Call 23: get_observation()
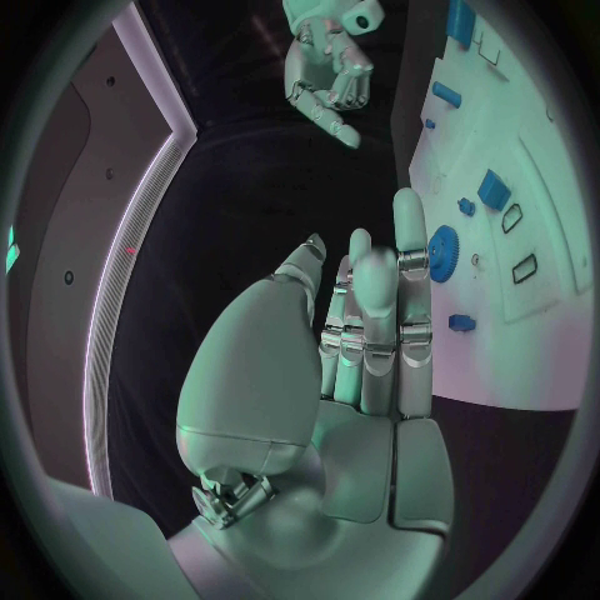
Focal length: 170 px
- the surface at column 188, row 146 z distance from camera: 1.069 m
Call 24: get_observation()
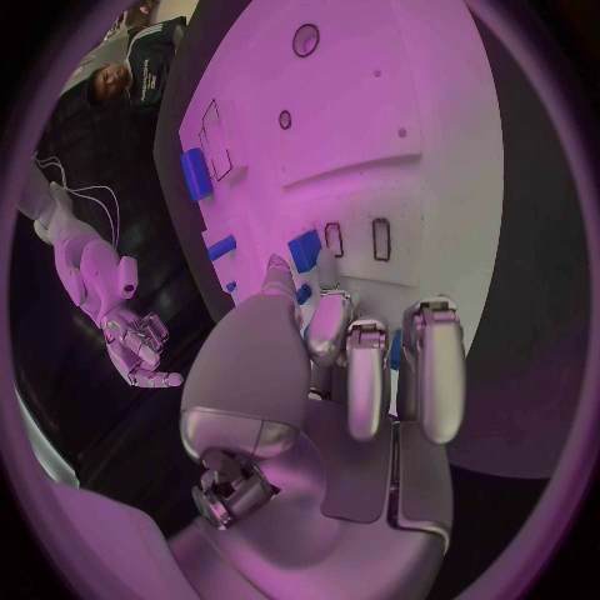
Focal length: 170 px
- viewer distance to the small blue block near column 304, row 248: 0.125 m
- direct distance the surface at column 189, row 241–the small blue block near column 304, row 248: 0.435 m
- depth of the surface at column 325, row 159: 0.102 m
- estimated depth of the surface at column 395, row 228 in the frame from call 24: 0.096 m
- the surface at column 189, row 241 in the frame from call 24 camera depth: 0.402 m
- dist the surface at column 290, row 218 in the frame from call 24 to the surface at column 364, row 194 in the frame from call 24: 0.071 m
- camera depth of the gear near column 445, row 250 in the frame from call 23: 0.165 m
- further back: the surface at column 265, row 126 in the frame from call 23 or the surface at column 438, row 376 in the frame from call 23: the surface at column 265, row 126 in the frame from call 23
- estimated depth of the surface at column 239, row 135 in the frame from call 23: 0.933 m
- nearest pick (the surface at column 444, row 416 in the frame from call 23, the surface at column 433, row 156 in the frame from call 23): the surface at column 444, row 416 in the frame from call 23
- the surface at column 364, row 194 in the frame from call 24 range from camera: 0.099 m
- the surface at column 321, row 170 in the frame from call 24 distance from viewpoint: 0.107 m
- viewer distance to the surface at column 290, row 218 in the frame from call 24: 0.148 m
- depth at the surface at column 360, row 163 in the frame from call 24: 0.090 m
